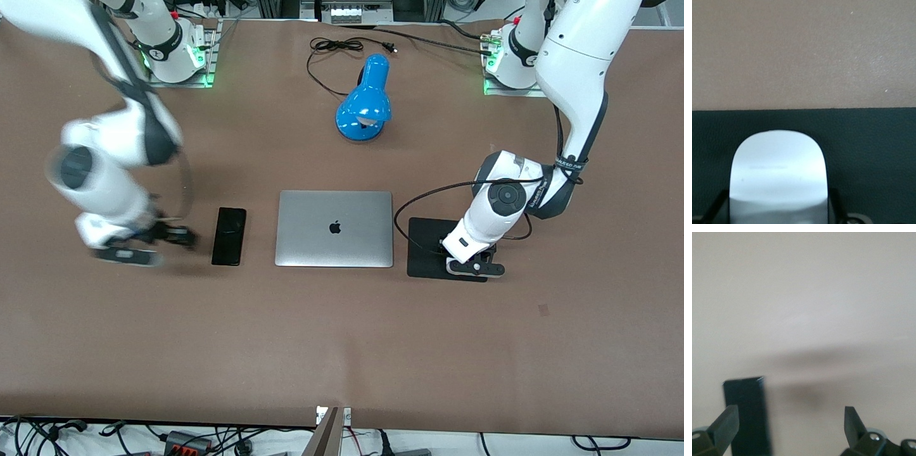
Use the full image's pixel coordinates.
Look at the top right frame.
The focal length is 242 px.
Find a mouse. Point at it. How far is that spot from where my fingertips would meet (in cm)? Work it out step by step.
Where the fingertips would meet: at (780, 199), depth ≈ 16.4 cm
Mouse: at (779, 187), depth ≈ 14.0 cm
Forward = object depth - fingertip depth = 14.0 - 16.4 = -2.4 cm
Right of the fingertips ≈ 0.1 cm
Down from the fingertips ≈ -1.6 cm
Total distance = √(forward² + right² + down²) = √((-2.4)² + 0.1² + (-1.6)²) = 2.9 cm
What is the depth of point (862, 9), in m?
0.153
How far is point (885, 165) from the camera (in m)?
0.160
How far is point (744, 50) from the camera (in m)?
0.153
